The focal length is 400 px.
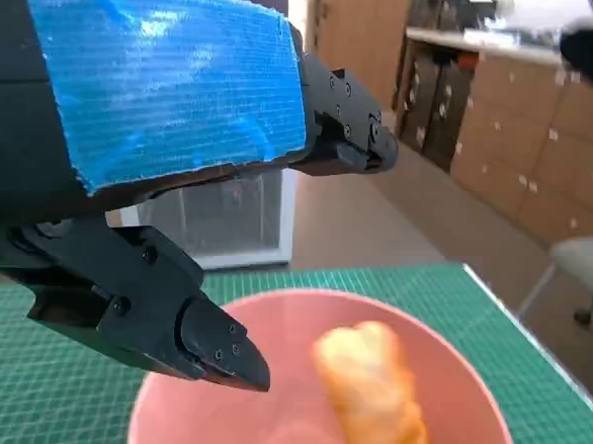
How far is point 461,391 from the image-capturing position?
0.23 m

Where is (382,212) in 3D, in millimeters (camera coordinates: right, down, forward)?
(466, -49, 2161)

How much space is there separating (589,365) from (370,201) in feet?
4.23

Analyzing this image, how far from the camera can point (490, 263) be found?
177.2 cm

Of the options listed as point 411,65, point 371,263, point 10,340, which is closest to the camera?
point 10,340

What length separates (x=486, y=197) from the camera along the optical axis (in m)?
2.28

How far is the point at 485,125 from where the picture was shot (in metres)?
2.29

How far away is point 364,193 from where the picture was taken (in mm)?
2365

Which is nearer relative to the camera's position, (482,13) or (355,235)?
(355,235)

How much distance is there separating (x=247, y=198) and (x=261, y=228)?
0.463 feet

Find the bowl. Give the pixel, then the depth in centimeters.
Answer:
(174, 417), 22.2 centimeters

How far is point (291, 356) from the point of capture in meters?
0.29

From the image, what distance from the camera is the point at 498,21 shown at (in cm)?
271.5

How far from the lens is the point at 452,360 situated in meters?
0.24

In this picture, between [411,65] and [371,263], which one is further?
[411,65]

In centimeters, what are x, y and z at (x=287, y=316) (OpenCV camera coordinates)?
(-0.6, 6.8, 28.6)

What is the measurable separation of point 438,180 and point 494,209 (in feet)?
1.48

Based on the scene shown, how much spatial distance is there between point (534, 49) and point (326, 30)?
193.5 cm
